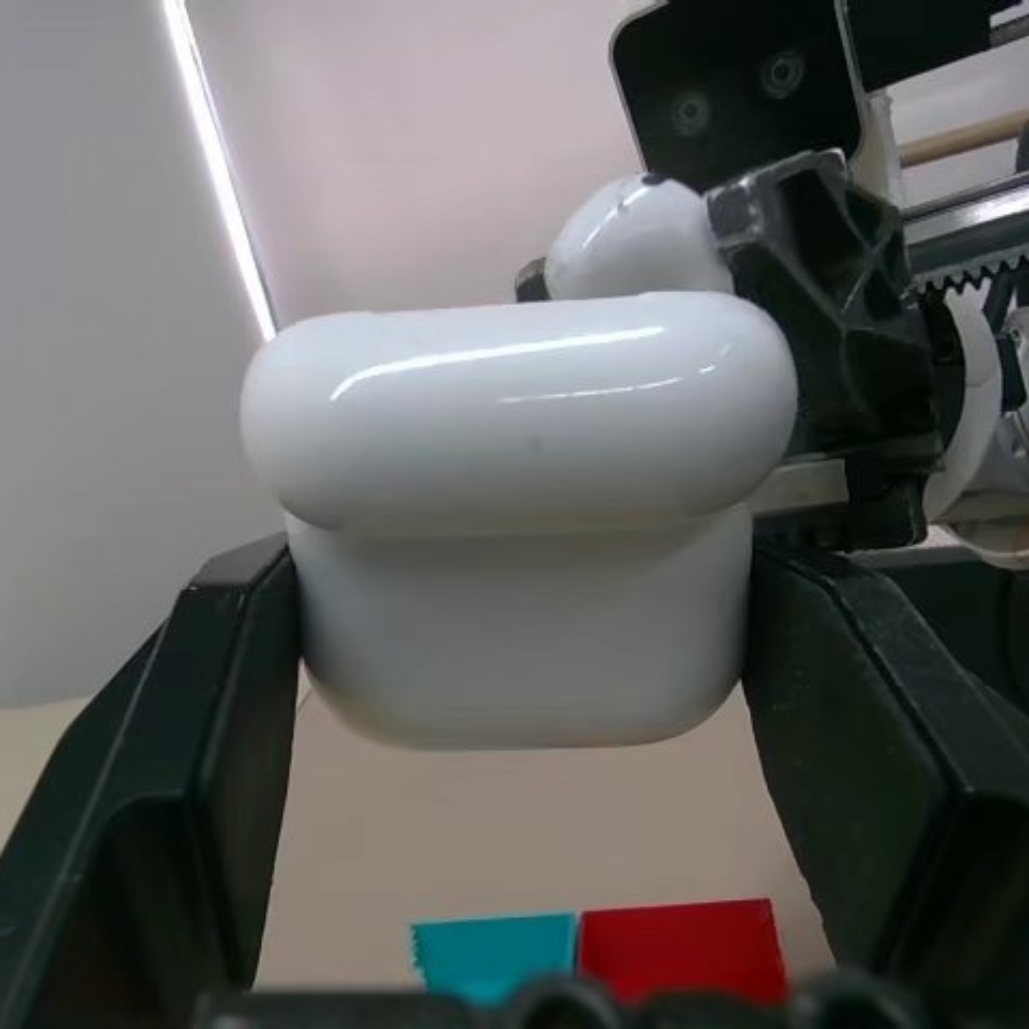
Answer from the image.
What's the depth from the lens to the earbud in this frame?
105 millimeters.
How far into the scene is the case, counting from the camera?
78 millimeters.
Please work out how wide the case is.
47 millimeters.
